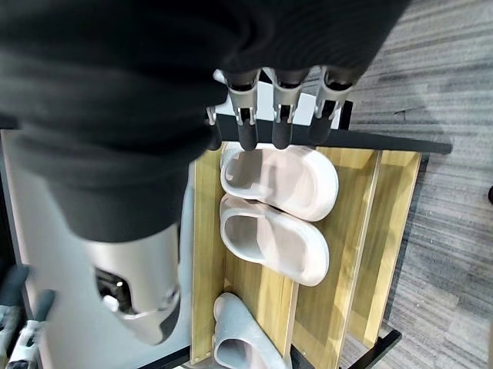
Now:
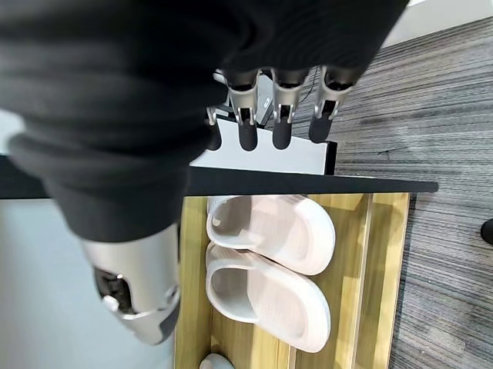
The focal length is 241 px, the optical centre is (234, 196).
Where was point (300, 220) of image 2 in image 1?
[306, 171]
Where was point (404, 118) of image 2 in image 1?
[424, 74]
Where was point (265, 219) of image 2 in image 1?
[274, 172]
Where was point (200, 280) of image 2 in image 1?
[215, 228]
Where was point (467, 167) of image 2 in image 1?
[484, 129]
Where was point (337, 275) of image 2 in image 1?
[341, 229]
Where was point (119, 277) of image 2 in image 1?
on the gripper
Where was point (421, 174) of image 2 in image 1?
[436, 136]
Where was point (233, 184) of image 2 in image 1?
hidden
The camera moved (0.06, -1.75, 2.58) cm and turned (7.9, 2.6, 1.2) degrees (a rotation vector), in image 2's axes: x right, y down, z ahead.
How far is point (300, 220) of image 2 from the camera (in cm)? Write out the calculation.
Same point in image 1: (306, 171)
Lens distortion: small
Without the rotation = (306, 171) rotated by (-7.9, -2.6, -1.2) degrees = (294, 203)
Parallax in y = 203 - 220 = -17 px
Pixels from centre = 203 - 196 = 7 px
Depth = (focal length · move down - pixels from centre · move ahead) / parallax = (241 · (-1.75) - 7 · 2.58) / (-17) = (-421.75 - 18.06) / (-17) = -439.81 / (-17) = 25.9 cm
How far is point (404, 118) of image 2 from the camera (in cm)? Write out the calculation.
Same point in image 1: (424, 74)
Lens distortion: small
Without the rotation = (424, 74) rotated by (-7.9, -2.6, -1.2) degrees = (395, 113)
Parallax in x = 395 - 404 = -9 px, too small to triangulate
Depth ≈ 57.4 cm
